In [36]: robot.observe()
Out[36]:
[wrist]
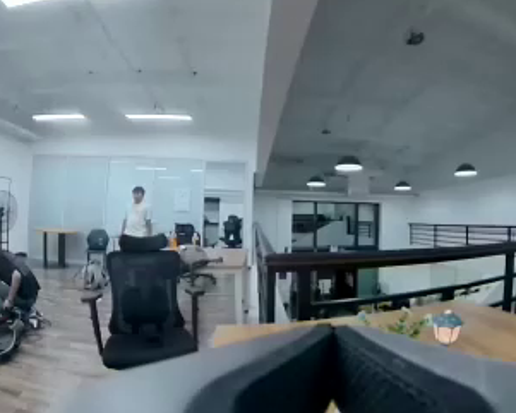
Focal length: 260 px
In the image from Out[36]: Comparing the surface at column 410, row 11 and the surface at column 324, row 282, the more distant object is the surface at column 324, row 282.
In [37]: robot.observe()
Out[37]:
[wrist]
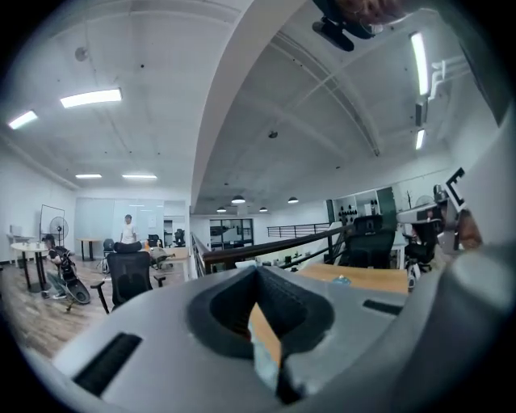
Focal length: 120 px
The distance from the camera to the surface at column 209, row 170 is 4.20 metres.
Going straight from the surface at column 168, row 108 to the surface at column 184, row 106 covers 0.33 metres.
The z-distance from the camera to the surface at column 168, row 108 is 1.79 metres.
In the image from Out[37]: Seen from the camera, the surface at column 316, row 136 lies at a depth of 3.08 metres.
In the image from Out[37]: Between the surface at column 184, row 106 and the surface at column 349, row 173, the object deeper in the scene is the surface at column 349, row 173.
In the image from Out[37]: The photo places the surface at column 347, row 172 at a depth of 4.60 metres.
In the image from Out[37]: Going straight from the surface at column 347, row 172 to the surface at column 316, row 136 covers 2.73 metres.
